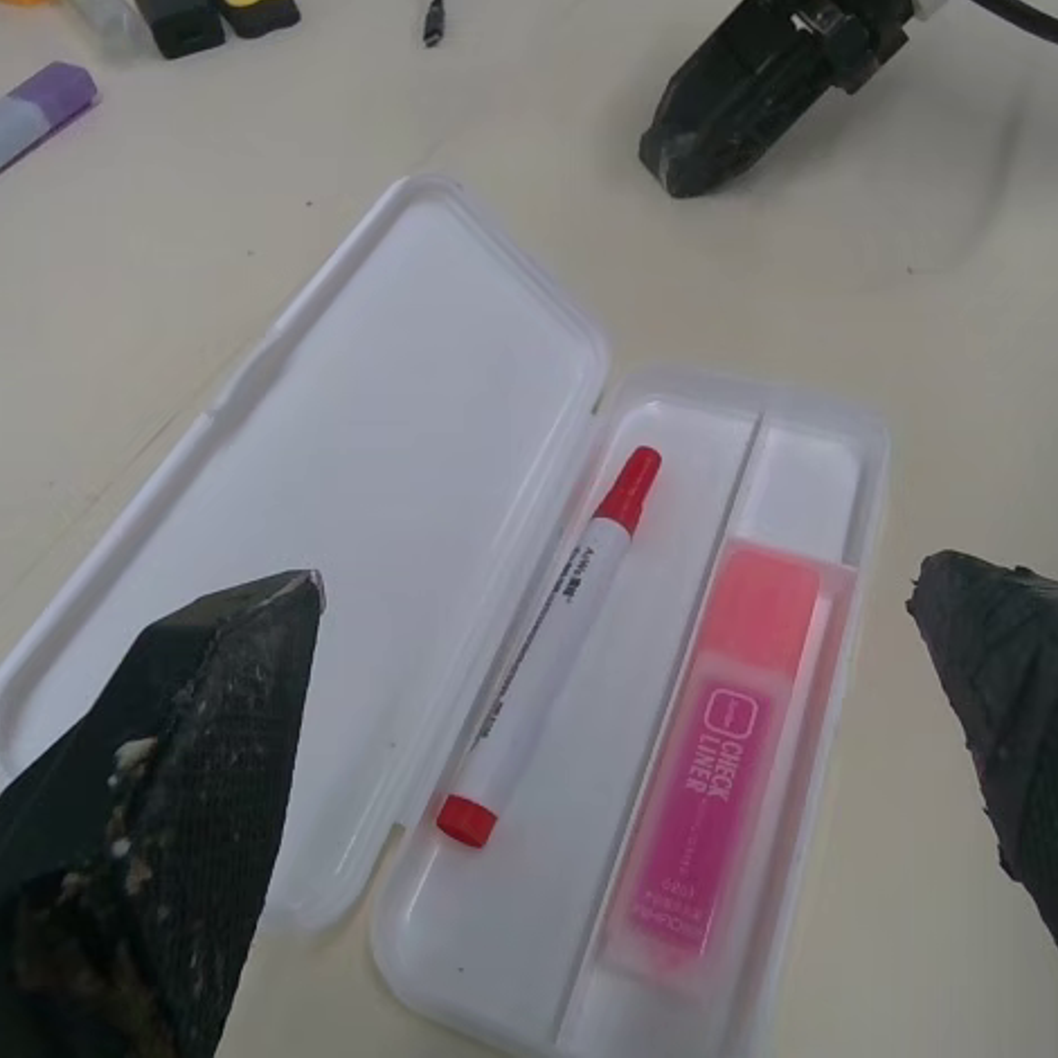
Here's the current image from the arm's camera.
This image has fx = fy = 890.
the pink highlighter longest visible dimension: 11.1cm
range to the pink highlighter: 19.5cm
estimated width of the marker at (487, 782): 1.4cm
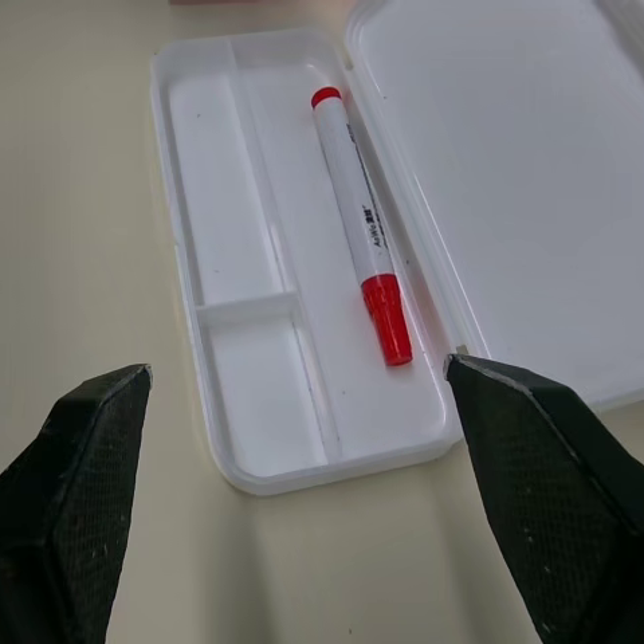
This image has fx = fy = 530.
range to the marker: 19.6cm
